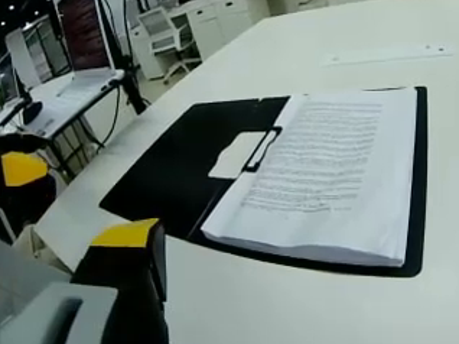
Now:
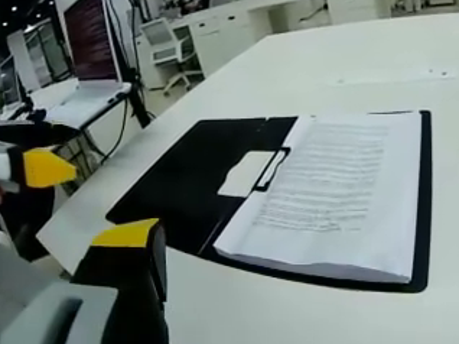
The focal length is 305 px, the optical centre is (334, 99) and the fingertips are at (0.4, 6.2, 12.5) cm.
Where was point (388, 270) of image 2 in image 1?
[380, 252]
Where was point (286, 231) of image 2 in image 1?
[275, 213]
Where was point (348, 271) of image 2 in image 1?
[339, 253]
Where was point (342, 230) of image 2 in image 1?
[332, 210]
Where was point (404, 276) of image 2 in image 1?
[397, 259]
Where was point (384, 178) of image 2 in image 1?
[377, 155]
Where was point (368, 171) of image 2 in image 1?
[361, 148]
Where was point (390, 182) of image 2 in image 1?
[383, 160]
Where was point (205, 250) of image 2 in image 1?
[194, 234]
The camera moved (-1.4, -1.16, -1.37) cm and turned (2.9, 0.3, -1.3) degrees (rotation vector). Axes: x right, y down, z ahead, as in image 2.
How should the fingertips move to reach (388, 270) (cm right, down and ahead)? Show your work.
Same point in image 1: (380, 252)
Lens distortion: too large to triangulate
Depth ≈ 23.8 cm
Right of the camera ≈ 4.8 cm
Down from the camera ≈ 15.2 cm
From the fingertips = (right, down, depth) - fingertips = (4.8, 15.2, 23.8) - (0.4, 6.2, 12.5) = (4.4, 9.0, 11.3) cm
Between the fingers? no
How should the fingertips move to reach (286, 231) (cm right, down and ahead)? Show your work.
Same point in image 1: (275, 213)
Lens distortion: large, but it mostly cancels out here
Corrected for the turn = (275, 213) rotated by (-2.9, -0.3, 1.3) degrees = (269, 230)
Disparity in x = 269 - 286 = -17 px
Pixels from centre = 269 - 334 = -65 px
Depth = (focal length * move right - pixels from centre * move ahead) / disparity = (305 * (-1.4) - (-65) * (-1.37)) / (-17) = (-427 - 89.05) / (-17) = -516.05 / (-17) = 30.4 cm
Right of the camera ≈ -5.2 cm
Down from the camera ≈ 14.3 cm
From the fingertips = (right, down, depth) - fingertips = (-5.2, 14.3, 30.4) - (0.4, 6.2, 12.5) = (-5.6, 8.1, 17.9) cm
Between the fingers? no
